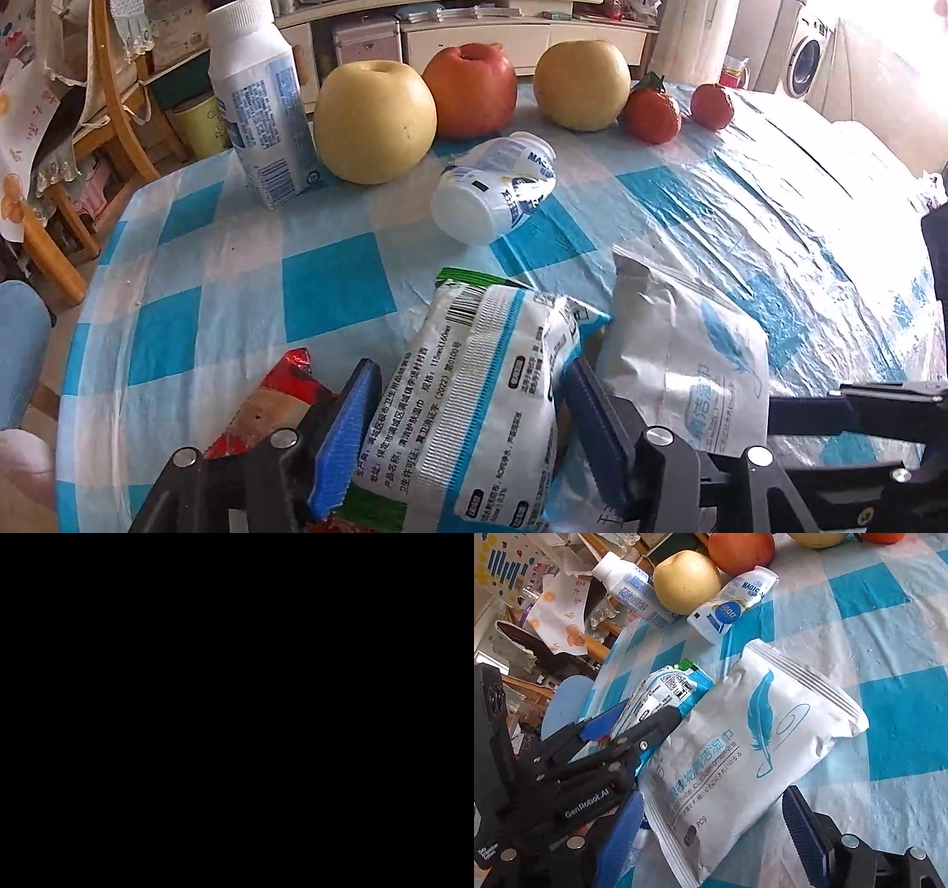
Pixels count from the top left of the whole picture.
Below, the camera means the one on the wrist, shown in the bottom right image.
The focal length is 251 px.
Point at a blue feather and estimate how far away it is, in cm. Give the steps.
Location: (760, 716)
Opposite edges: (747, 720), (773, 721)
Size in the image = sqrt((773 - 747)^2 + (721 - 720)^2) = 26 px
True size ≈ 1.3 cm
Depth = focal length * true size / size in the image = 251 * 1.3 / 26 = 12.6 cm
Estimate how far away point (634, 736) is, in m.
0.149
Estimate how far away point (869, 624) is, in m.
0.131
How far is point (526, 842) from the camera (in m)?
0.094
